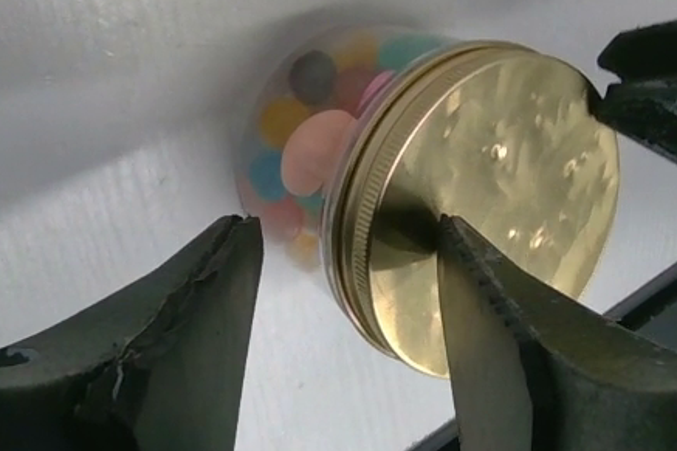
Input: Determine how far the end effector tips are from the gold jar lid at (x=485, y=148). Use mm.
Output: 35 millimetres
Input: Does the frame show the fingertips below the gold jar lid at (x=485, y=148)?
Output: yes
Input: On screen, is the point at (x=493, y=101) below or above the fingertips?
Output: above
